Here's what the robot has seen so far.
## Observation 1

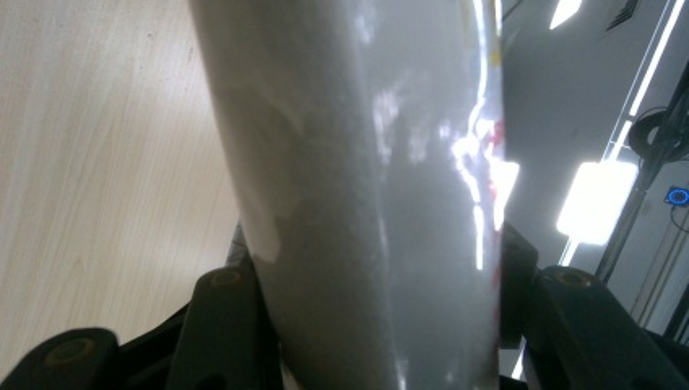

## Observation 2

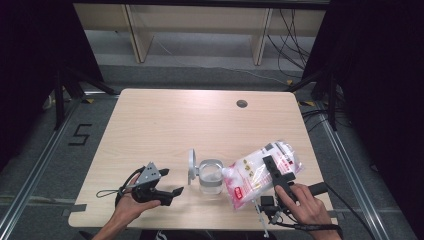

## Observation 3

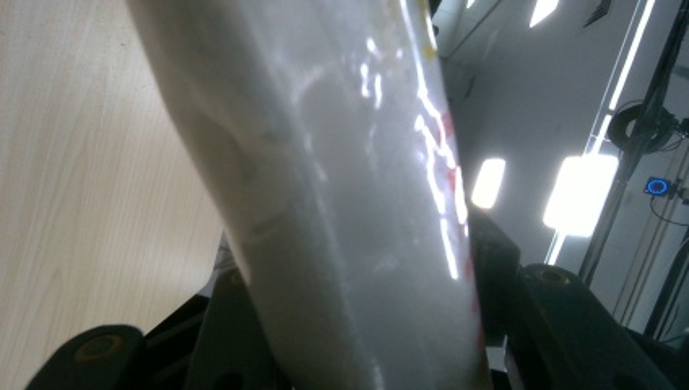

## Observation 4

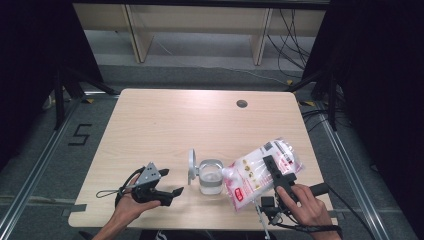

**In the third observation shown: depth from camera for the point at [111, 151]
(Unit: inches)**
approximately 10.5 inches

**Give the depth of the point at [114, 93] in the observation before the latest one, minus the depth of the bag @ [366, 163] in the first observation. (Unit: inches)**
8.1 inches

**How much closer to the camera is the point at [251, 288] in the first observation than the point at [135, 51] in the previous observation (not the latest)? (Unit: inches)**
7.6 inches

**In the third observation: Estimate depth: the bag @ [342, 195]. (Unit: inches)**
approximately 2.0 inches

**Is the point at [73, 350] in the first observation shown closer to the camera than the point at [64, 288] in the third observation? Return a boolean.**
true

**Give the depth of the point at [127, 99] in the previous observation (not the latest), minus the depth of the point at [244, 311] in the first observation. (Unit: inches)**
8.1 inches

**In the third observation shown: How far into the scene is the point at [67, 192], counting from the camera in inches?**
approximately 9.3 inches

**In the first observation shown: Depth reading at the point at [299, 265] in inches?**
approximately 2.2 inches

